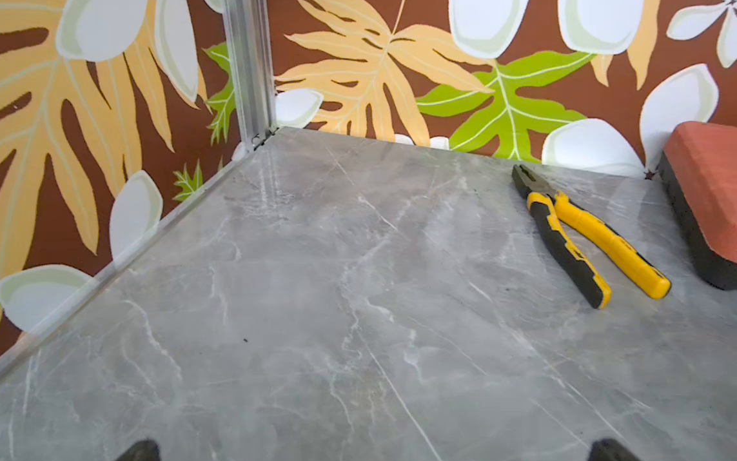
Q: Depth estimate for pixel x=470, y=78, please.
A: 48.6 centimeters
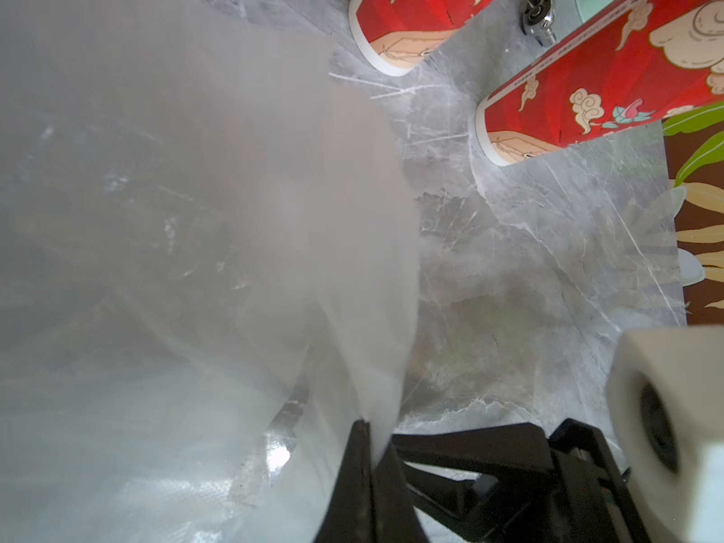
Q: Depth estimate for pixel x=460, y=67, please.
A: 25.7 centimeters
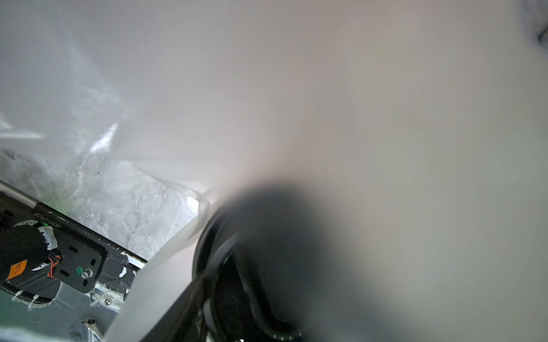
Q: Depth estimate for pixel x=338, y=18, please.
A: 24.1 centimeters
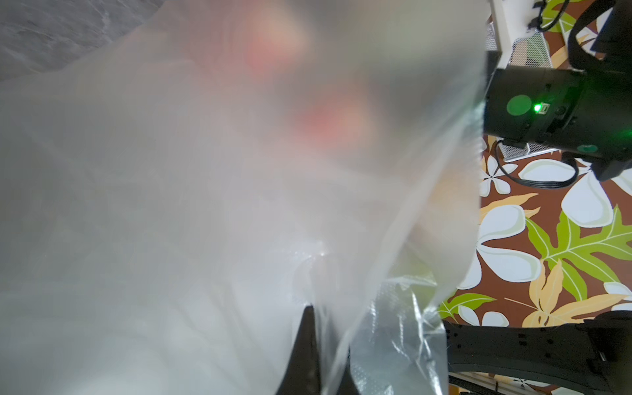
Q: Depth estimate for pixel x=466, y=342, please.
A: 36.5 centimeters
